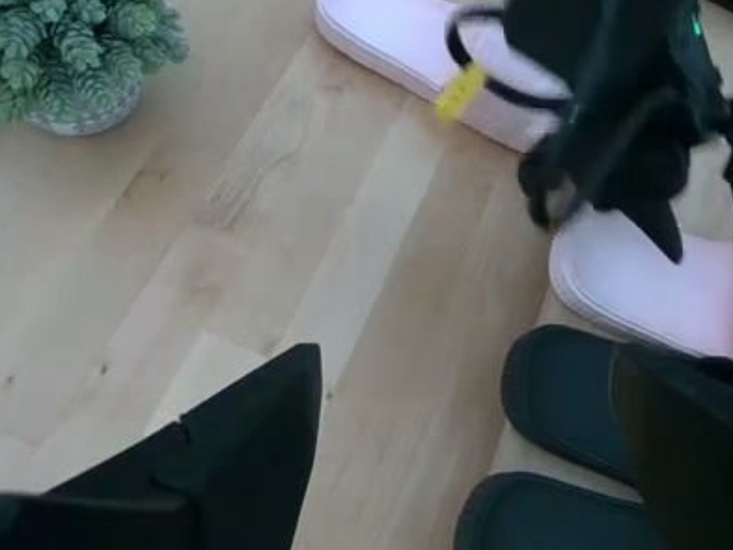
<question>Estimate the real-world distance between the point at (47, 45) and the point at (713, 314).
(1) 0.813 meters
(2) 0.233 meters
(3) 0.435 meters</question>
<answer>3</answer>
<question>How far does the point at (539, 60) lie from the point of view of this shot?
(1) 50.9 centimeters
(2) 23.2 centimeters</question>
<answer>2</answer>
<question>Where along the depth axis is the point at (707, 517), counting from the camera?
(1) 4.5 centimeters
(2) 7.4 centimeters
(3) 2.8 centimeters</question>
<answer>2</answer>
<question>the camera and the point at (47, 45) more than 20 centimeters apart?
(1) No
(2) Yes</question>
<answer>2</answer>
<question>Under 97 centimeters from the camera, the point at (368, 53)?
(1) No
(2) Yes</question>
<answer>2</answer>
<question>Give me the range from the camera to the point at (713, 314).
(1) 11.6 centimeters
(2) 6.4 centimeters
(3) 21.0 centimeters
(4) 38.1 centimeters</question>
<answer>4</answer>
